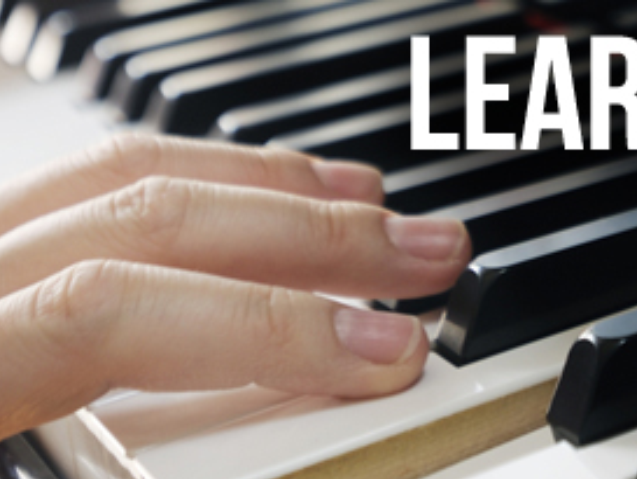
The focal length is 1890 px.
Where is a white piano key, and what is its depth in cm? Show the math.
Position in the image: (337, 426)
Endpoints: (155, 477), (570, 346)
Span in pixels = sqrt((570 - 155)^2 + (477 - 346)^2) = 435 px
True span: about 5.5 cm
Distance = focal length * true span / span in pixels = 1890 * 5.5 / 435 = 23.9 cm
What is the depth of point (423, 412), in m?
0.237
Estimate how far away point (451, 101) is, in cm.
30.9
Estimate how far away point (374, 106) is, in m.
0.314
